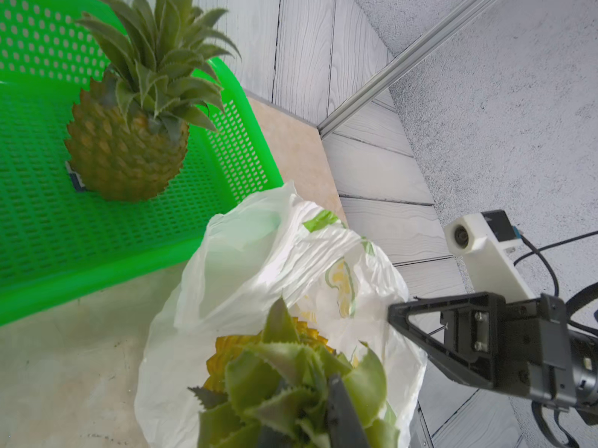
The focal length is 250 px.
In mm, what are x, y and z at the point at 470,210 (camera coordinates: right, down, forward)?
(393, -27, 575)

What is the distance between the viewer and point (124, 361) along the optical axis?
0.25m

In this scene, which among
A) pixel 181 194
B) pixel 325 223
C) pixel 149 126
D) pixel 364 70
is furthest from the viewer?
pixel 364 70

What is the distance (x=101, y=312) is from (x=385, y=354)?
27.5 centimetres

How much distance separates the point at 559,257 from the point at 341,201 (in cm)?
48.5

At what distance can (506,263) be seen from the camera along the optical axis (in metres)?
0.20

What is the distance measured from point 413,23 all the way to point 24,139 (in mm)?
697

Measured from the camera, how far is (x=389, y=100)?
0.68m

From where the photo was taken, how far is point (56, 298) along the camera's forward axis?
172 millimetres

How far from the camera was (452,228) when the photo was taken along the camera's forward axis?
0.24 m

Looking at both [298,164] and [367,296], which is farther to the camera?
[298,164]

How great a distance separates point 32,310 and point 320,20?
0.58m

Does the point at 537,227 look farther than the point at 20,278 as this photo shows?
Yes

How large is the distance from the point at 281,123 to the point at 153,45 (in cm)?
45.4

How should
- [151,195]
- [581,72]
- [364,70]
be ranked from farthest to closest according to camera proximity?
[364,70] > [581,72] > [151,195]

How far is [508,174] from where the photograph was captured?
0.53 metres

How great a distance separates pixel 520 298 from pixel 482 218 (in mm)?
68

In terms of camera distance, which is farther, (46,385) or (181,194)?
(181,194)

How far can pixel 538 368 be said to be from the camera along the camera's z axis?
154mm

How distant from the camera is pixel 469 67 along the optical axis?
579 millimetres

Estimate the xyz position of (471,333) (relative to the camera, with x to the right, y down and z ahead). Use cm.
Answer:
(13.3, 7.9, 18.9)

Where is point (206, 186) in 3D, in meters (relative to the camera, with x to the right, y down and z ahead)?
(-0.141, -0.051, 0.389)

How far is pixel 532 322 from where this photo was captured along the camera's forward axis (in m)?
0.17
